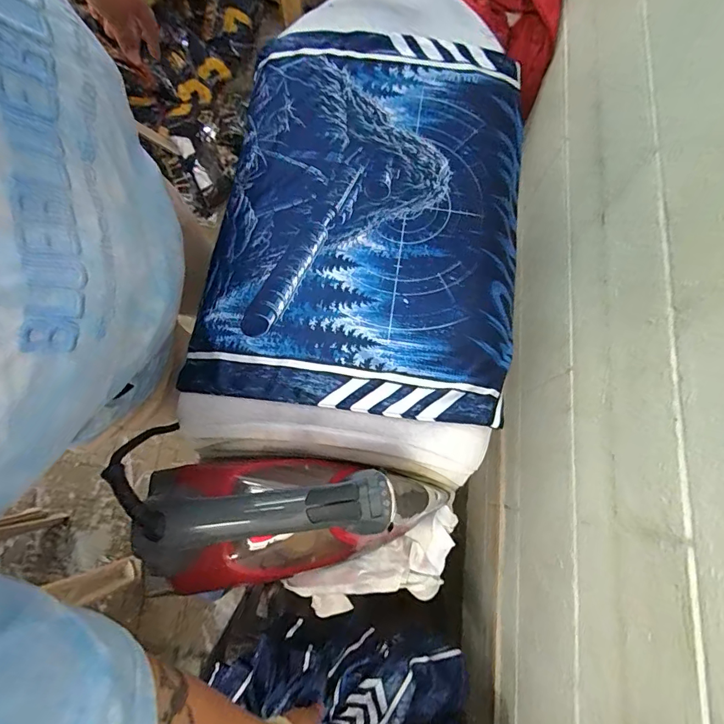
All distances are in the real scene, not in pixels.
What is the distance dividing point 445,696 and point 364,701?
12.4cm

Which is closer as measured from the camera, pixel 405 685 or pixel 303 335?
pixel 303 335

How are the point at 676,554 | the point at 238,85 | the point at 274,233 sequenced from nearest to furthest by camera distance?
the point at 676,554, the point at 274,233, the point at 238,85

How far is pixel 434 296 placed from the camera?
47.0 cm

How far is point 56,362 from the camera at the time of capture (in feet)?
0.682

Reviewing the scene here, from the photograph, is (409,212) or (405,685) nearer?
(409,212)

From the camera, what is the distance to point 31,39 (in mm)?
187

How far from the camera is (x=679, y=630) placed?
0.366 m

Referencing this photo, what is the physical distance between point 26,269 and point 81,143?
2.95 inches

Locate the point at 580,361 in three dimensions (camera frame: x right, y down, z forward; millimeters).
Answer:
(304, 0, 581)

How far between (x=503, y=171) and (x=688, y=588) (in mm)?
477

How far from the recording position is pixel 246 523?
330mm

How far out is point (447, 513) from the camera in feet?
1.512

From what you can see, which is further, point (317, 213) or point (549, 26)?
point (549, 26)

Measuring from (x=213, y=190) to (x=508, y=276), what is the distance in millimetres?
1118

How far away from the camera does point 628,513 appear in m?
0.448

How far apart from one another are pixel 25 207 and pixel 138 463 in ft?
3.733

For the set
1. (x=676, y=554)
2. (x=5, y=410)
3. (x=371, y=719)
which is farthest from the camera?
(x=371, y=719)

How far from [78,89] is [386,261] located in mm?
320

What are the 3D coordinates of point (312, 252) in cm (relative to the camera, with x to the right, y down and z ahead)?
(-5.7, -12.6, 48.2)

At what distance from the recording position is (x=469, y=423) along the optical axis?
0.435 m

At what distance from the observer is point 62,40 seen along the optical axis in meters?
0.199

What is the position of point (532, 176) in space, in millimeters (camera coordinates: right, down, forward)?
(335, -365, 820)
